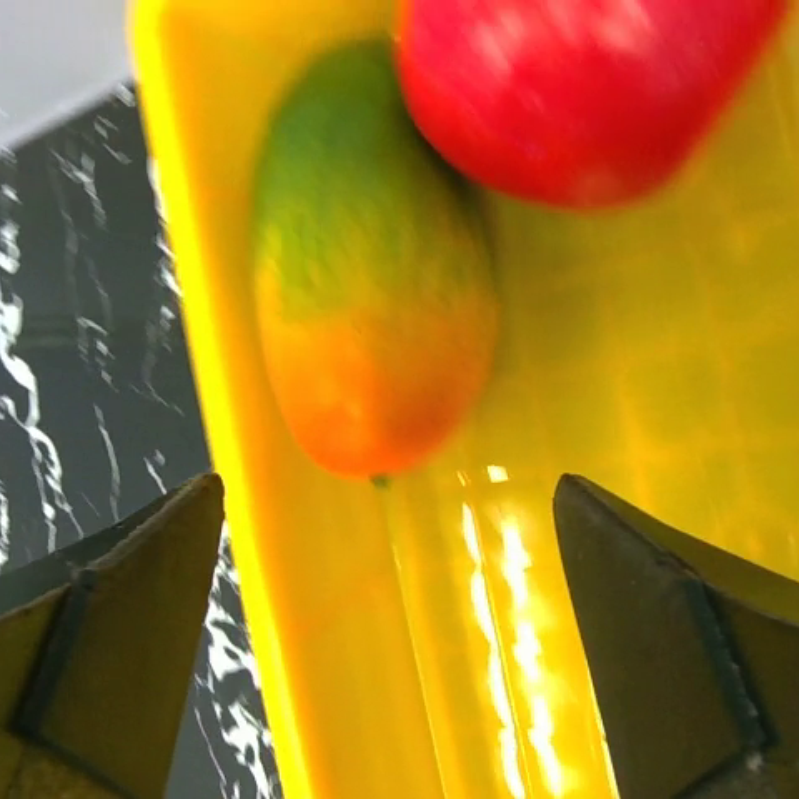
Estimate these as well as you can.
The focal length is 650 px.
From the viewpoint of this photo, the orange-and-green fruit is 15.1 cm away.
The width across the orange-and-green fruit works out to 6.2 cm.
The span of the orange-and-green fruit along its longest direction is 11.1 cm.
